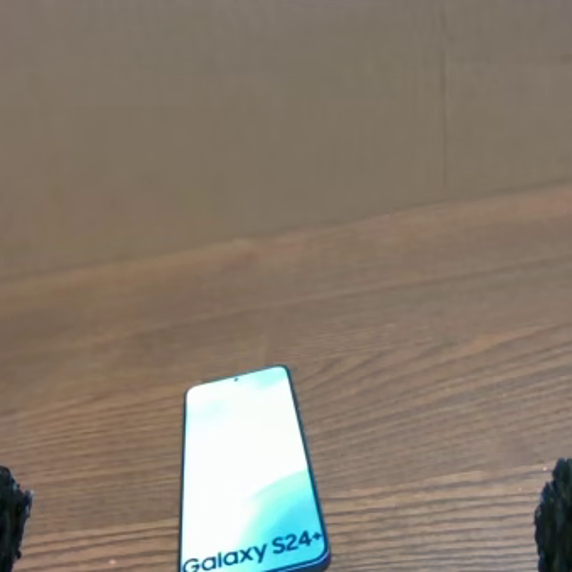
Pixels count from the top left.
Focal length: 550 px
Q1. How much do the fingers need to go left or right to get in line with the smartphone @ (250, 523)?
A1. left by 1.9 cm

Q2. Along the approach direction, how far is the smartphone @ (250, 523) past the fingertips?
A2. 13.4 cm

